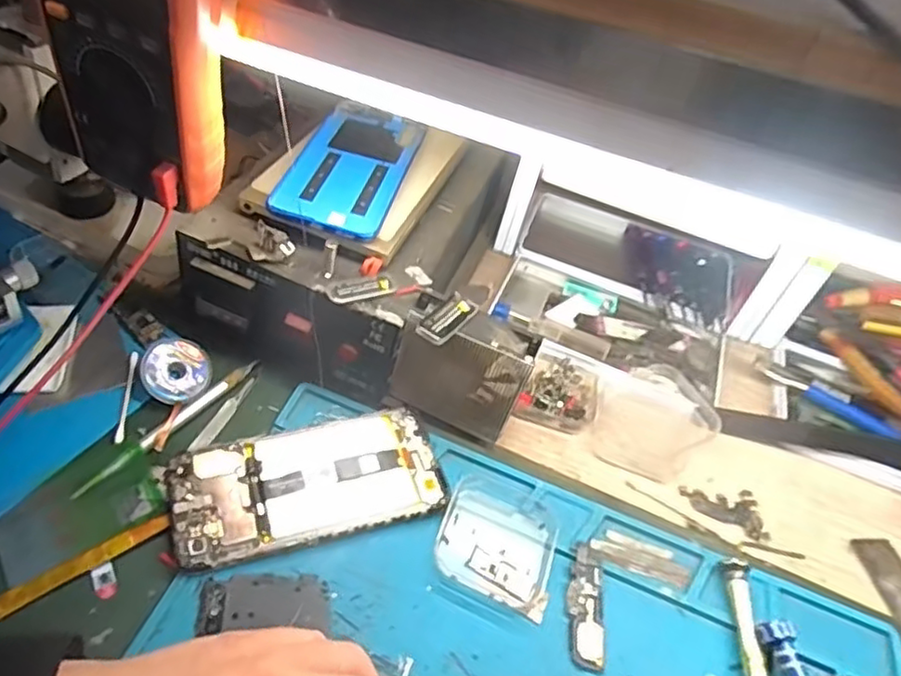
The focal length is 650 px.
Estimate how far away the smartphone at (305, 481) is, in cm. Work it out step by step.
Edge pixels: (168, 524), (433, 453)
Physical size across the line of sight ≈ 16.7 cm
Size in the image = √((433 - 168)² + (524 - 453)²) = 274 px
Depth = focal length · physical size / size in the image = 650 · 16.7 / 274 = 39.6 cm
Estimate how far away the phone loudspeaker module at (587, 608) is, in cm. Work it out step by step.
Edge pixels: (582, 543), (589, 672)
Physical size across the line of sight ≈ 7.3 cm
Size in the image = √((589 - 582)² + (672 - 543)²) = 129 px
Depth = focal length · physical size / size in the image = 650 · 7.3 / 129 = 36.8 cm
